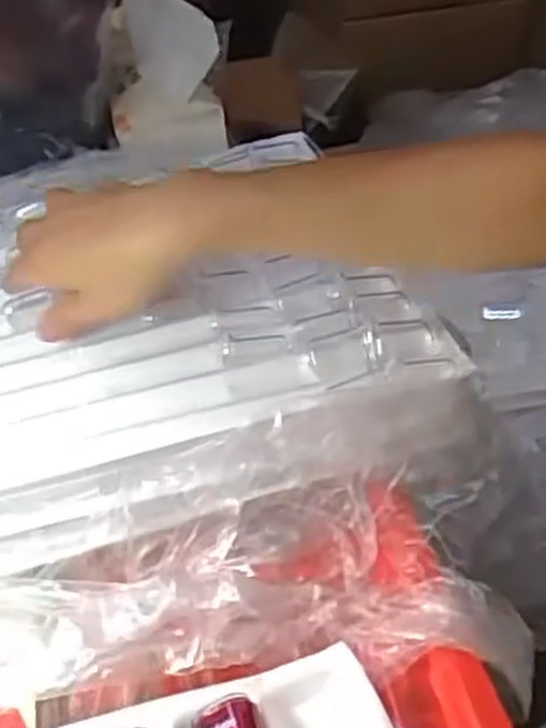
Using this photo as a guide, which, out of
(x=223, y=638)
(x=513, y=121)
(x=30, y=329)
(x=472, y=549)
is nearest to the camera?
(x=223, y=638)

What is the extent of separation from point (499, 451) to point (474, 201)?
5.79 inches

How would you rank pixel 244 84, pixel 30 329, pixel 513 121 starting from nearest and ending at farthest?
pixel 30 329, pixel 513 121, pixel 244 84

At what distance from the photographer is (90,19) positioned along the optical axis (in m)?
0.623

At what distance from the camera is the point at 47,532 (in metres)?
0.426

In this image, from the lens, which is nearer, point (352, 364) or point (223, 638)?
point (223, 638)

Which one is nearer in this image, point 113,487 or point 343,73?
point 113,487

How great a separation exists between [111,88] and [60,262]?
1.110ft

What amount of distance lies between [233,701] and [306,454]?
12.6 centimetres

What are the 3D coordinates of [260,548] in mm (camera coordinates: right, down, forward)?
(-7, 95, 447)

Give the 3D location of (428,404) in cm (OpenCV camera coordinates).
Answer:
(7.9, 2.1, 44.6)

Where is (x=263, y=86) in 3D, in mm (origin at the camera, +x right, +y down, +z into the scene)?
(-18, -497, 1527)

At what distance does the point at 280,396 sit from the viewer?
1.442ft

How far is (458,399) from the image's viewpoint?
1.476 feet

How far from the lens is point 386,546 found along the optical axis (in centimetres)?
45.3

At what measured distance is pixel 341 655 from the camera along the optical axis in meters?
0.385

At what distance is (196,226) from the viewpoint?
0.408m

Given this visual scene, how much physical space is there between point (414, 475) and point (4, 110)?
409mm

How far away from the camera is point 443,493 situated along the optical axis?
45.7cm

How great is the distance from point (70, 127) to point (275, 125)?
98.1 cm

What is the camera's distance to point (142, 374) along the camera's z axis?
470 mm
